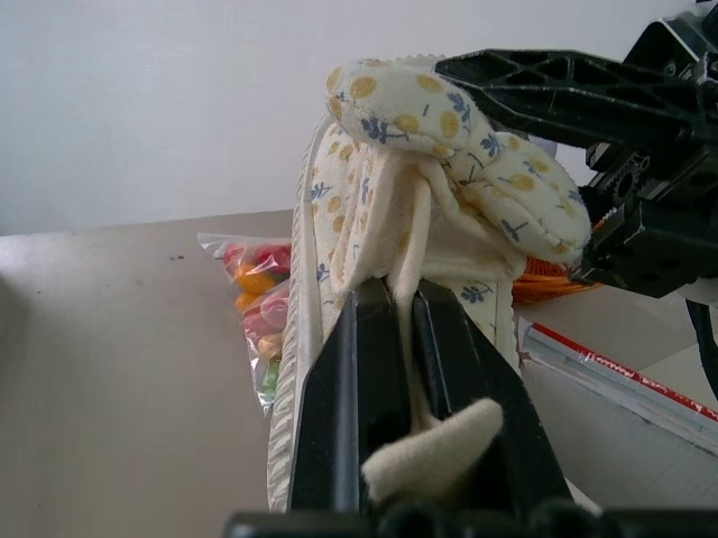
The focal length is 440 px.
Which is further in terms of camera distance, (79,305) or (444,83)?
(79,305)

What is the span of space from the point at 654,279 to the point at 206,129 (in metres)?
0.627

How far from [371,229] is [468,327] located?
0.028 metres

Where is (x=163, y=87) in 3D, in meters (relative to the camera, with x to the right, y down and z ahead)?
(-0.268, -0.250, 0.595)

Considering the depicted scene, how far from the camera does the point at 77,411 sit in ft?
0.972

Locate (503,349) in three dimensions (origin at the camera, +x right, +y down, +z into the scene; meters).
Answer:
(0.032, 0.018, 0.098)

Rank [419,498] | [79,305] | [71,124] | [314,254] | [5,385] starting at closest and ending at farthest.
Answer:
[419,498] < [314,254] < [5,385] < [79,305] < [71,124]

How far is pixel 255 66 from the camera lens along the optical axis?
59.4 centimetres

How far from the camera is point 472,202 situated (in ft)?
0.307

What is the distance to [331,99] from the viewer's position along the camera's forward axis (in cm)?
8.2

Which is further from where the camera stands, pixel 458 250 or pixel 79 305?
pixel 79 305

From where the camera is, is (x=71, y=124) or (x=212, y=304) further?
(x=71, y=124)

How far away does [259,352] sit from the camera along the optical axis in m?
0.333

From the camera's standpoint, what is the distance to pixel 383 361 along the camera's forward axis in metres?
0.068

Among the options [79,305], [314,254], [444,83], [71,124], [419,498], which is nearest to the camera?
[419,498]

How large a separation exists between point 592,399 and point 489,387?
26.7 cm

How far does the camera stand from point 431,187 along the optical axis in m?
0.088

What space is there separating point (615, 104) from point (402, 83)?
0.190ft

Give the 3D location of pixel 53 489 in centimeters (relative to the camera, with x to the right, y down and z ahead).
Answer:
(-18.0, 12.9, 25.4)

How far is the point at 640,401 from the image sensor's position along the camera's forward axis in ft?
0.906

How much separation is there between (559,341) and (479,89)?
0.242 meters

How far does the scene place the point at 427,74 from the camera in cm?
8.1

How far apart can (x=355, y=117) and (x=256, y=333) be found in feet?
0.929
